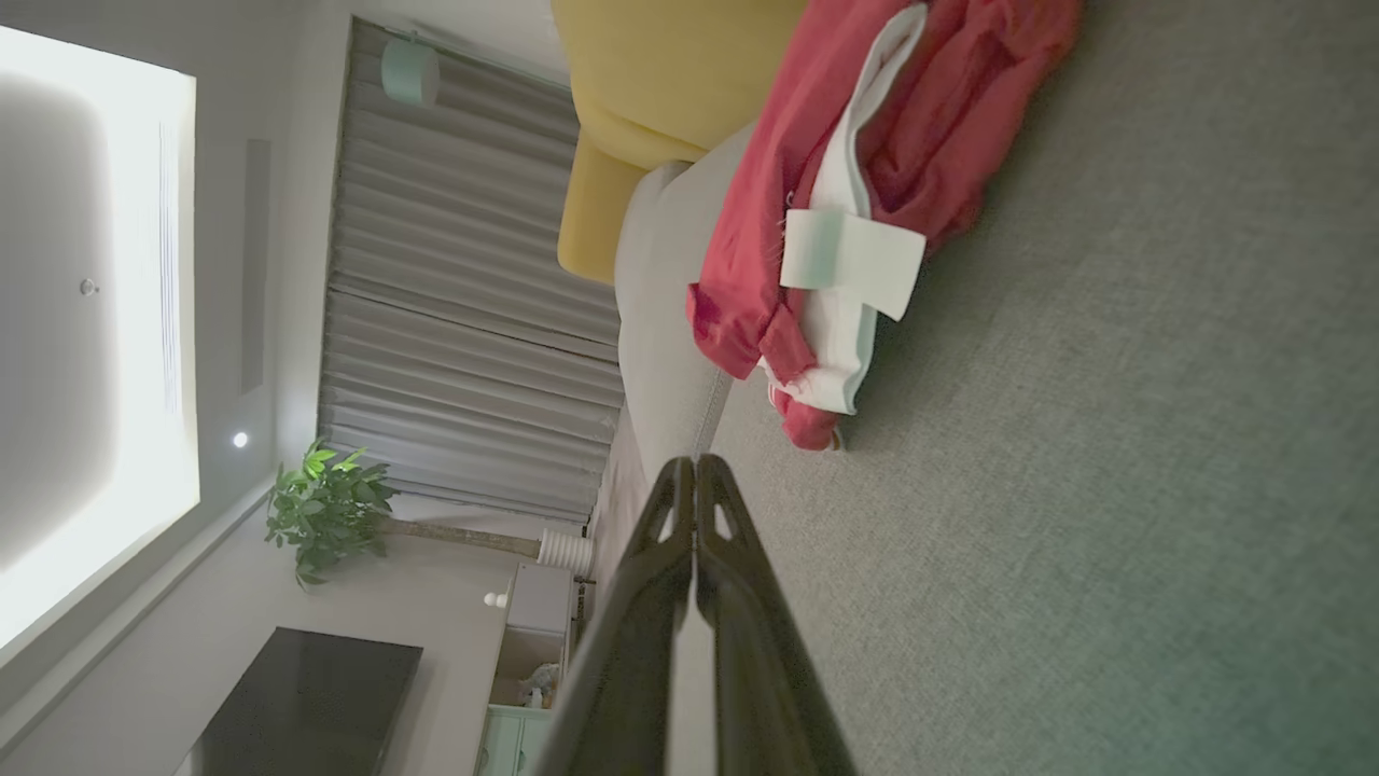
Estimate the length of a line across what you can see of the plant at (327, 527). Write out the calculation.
Actual size ≈ 76.9 cm
Opposite edges: (314, 584), (344, 457)
Size in the image = √((344 - 314)² + (584 - 457)²) = 130 px
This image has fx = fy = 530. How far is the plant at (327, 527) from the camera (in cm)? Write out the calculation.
Depth = focal length · actual size / size in the image = 530 · 76.9 / 130 = 313.5 cm
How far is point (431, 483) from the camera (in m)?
4.034
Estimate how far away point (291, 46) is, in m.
2.869
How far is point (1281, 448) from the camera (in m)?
0.093
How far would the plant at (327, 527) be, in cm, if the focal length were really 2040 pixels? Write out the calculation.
Depth = focal length · actual size / size in the image = 2040 · 76.9 / 130 = 1206.7 cm
